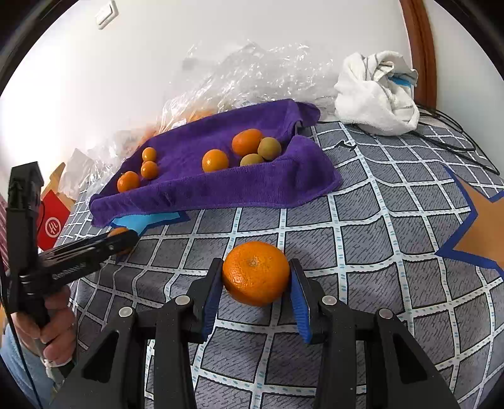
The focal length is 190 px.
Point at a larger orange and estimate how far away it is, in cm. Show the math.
Pixel: (256, 271)
Edge pixels: (223, 264), (288, 282)
Size in the image = √((288 - 223)² + (282 - 264)²) = 67 px
Physical size ≈ 3.7 cm
Depth = focal length × physical size / size in the image = 190 × 3.7 / 67 = 10.5 cm
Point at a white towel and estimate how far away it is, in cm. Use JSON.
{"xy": [373, 86], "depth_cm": 17.0}
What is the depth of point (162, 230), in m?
0.196
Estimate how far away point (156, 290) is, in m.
0.141
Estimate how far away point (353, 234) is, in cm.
12.6
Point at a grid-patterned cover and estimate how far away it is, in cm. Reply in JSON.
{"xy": [368, 239], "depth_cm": 11.9}
